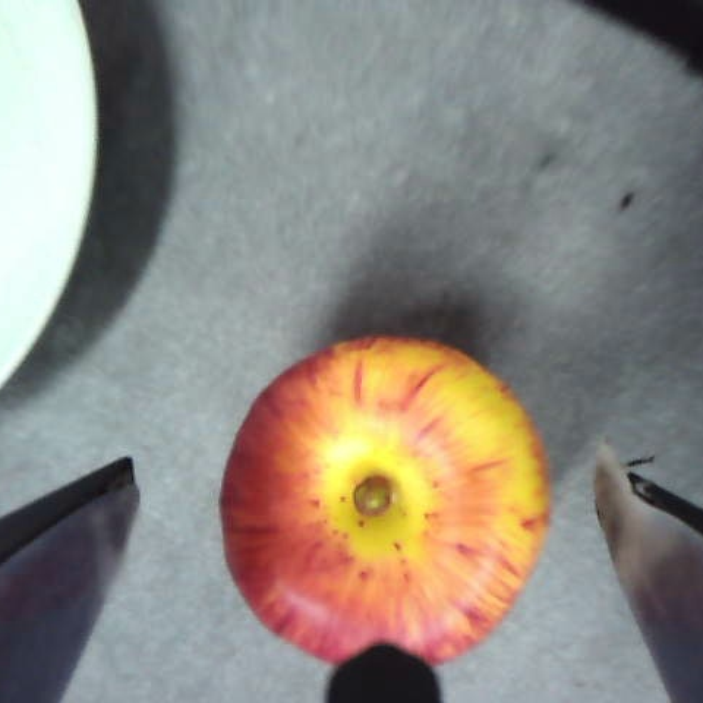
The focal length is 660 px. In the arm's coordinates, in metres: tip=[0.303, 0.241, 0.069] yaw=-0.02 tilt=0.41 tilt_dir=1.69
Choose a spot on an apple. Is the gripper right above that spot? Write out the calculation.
Apple: pixel (385, 494)
Going straight down, the gripper lands at: (372, 476)
Offset right in the picture ≈ 0.002 m
Offset up in the picture ≈ -0.004 m
Picture right, in the arm's axes = (cos(yaw), sin(yaw)) = (cos(-0.02), sin(-0.02)) = (1.000, -0.020)
Picture up, in the arm's axes = (-sin(yaw), cos(yaw)) = (0.020, 1.000)
Move = offset right × picture right + offset up × picture up = 0.002 × (1.000, -0.020) + (-0.004) × (0.020, 1.000) = (0.002, -0.004) m
New position = tip + move = (0.303, 0.241) + (0.002, -0.004) = (0.305, 0.237) m
Length of the move = √(0.002² + (-0.004)²) = 0.004 m
Lined up (within 0.02 m)? 0.004 < 0.02, so yes
